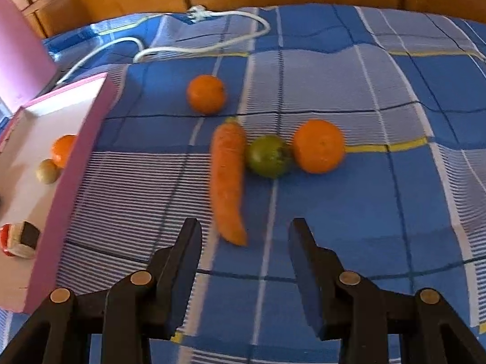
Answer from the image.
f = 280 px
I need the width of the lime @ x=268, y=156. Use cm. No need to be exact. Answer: 3 cm
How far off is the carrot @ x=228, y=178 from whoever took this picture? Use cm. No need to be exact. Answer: 19 cm
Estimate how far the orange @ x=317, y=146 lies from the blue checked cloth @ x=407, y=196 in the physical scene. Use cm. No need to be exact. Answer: 8 cm
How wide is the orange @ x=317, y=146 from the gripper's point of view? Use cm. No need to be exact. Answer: 4 cm
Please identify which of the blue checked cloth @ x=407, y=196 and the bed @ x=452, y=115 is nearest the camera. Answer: The blue checked cloth
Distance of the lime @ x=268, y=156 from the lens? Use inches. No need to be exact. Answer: 8 in
